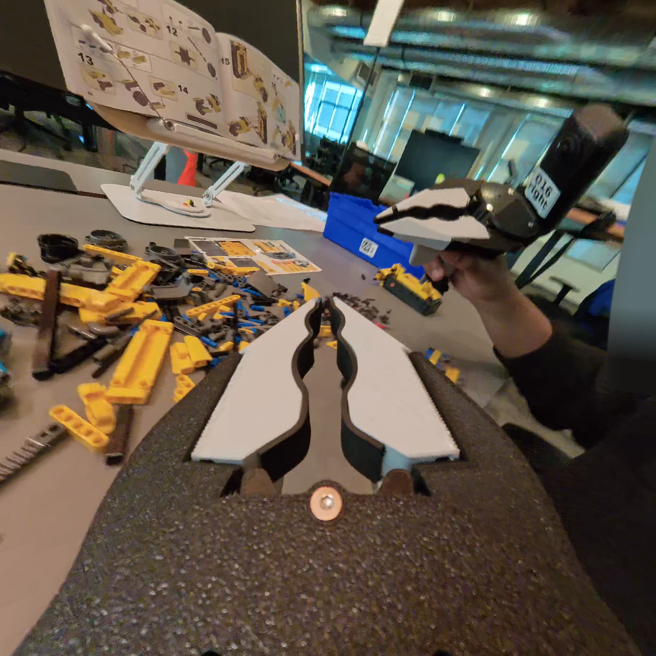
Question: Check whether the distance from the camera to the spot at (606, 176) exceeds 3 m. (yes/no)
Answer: yes

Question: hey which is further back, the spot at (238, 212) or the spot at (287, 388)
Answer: the spot at (238, 212)

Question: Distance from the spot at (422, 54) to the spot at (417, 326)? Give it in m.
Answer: 6.80 m

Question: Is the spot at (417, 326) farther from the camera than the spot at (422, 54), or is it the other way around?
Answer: the spot at (422, 54)

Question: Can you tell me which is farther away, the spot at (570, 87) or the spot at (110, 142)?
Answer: the spot at (570, 87)

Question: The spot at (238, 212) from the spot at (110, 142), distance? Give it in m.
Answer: 3.80 m

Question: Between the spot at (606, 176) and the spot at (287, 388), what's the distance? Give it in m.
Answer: 7.51 m

